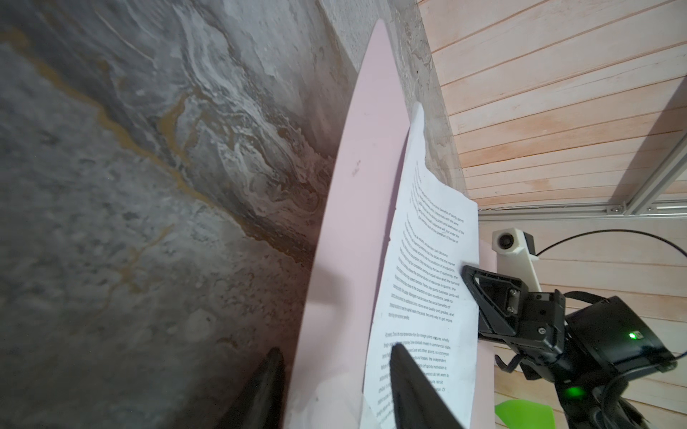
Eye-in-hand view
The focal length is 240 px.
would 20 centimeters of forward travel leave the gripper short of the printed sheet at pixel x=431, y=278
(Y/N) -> N
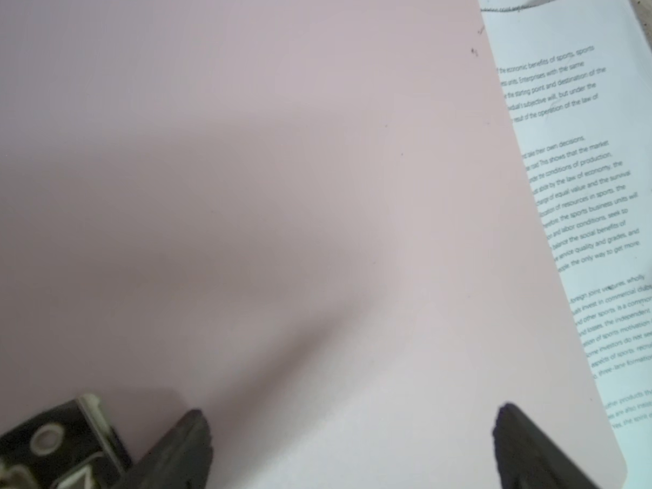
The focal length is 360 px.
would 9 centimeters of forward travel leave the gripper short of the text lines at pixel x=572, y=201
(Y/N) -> Y
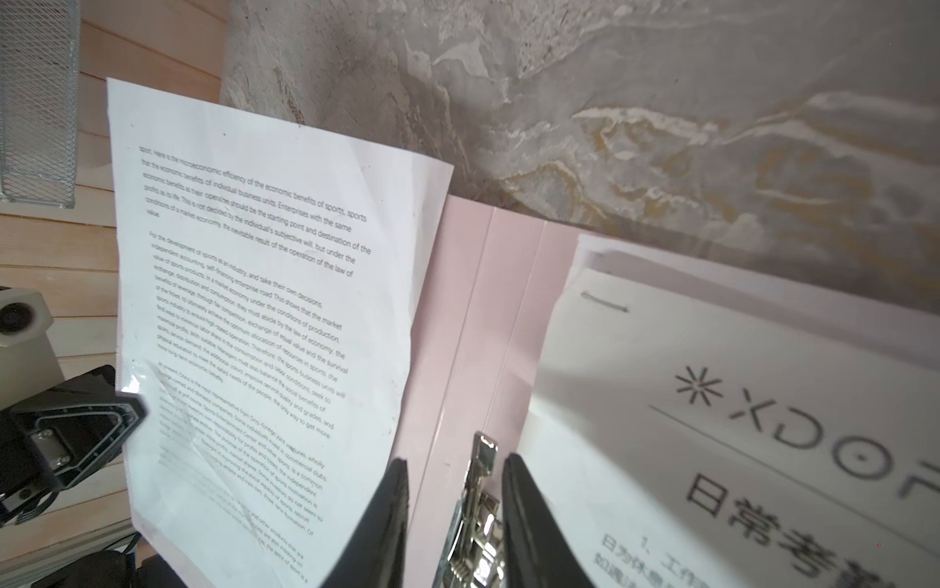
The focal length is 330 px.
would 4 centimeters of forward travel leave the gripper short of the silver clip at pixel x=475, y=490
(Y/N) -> N
